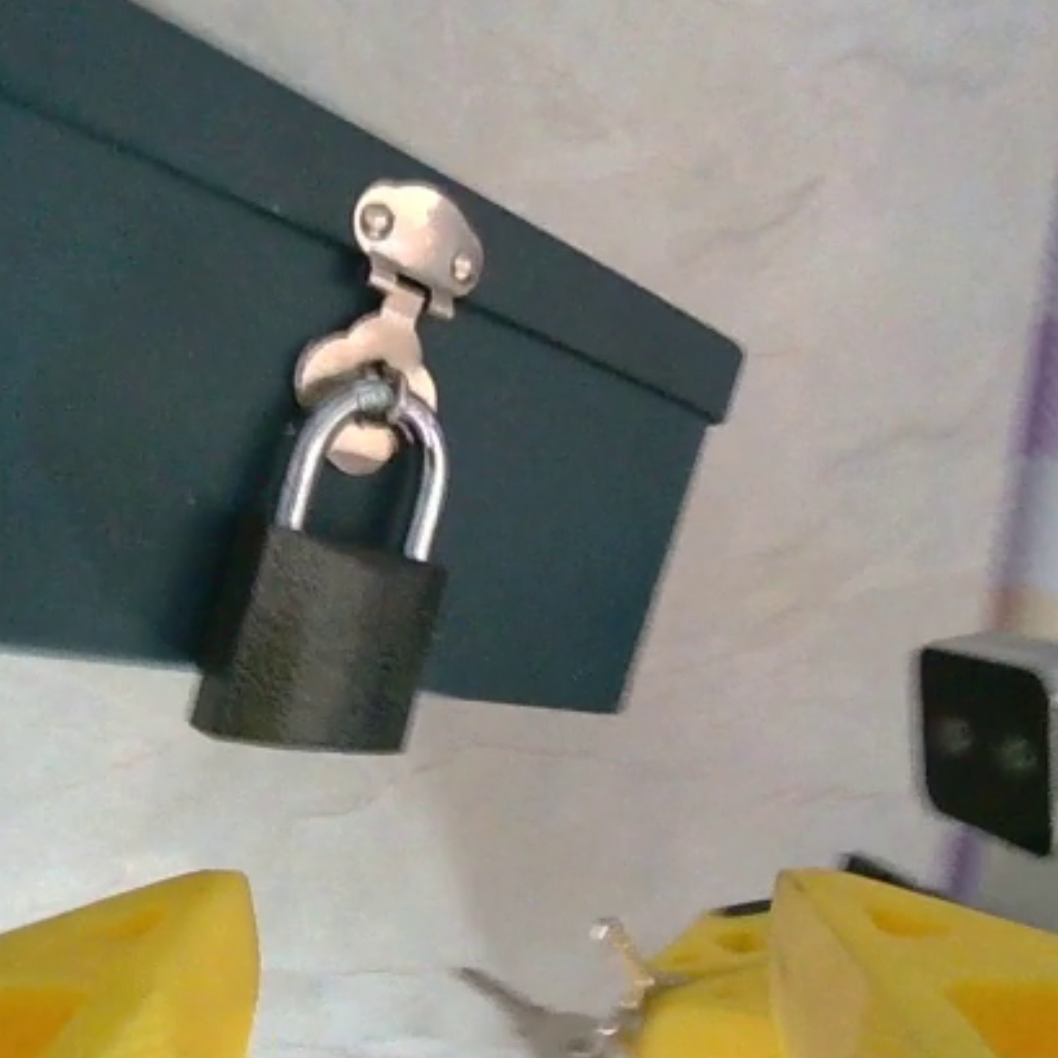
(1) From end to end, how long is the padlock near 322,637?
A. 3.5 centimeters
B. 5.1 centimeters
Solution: B.
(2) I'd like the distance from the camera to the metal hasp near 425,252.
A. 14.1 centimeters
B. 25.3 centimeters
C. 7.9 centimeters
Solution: A.
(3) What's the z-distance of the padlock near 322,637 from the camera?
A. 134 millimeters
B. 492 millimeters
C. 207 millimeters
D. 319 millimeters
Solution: A.
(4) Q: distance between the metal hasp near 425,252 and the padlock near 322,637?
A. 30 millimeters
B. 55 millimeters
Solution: B.
